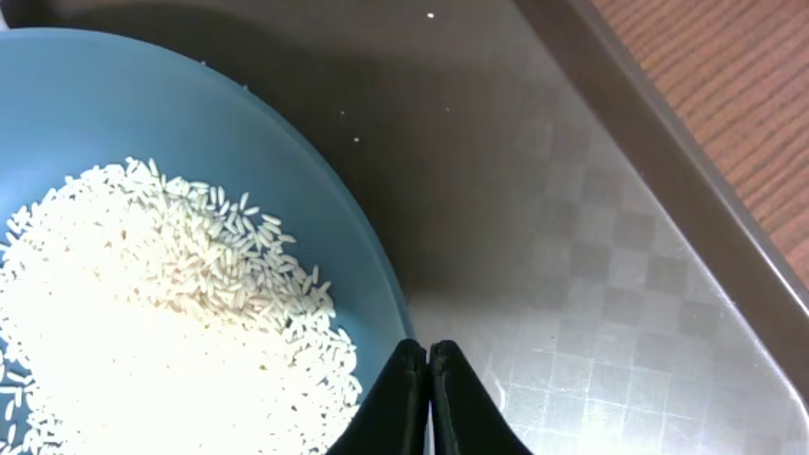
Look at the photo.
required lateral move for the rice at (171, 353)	Left.
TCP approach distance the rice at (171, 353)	0.05 meters.
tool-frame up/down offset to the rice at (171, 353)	Down: 0.04 meters.
